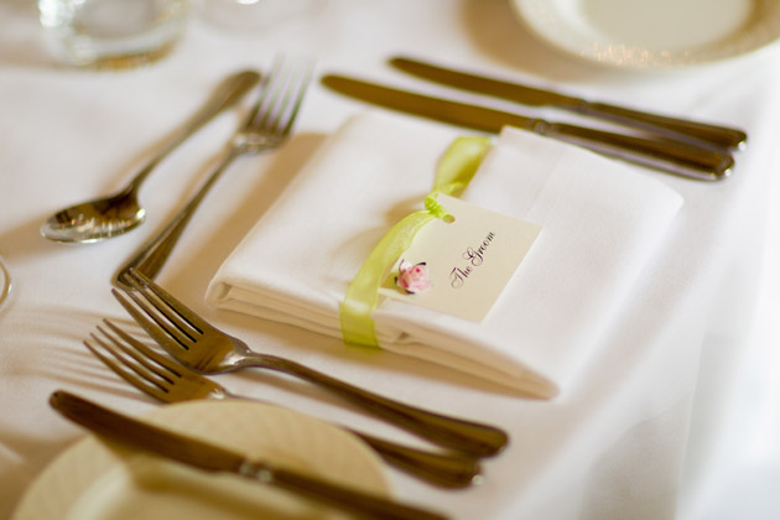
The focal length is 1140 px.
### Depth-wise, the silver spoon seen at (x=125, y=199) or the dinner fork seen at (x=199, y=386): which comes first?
I'd say the dinner fork.

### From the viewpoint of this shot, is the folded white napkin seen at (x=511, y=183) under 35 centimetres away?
nope

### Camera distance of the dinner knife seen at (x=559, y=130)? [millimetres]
638 millimetres or so.

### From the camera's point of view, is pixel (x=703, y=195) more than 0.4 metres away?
yep

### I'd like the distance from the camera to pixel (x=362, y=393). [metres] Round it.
0.51 metres.

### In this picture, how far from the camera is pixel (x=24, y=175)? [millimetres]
658 millimetres from the camera.

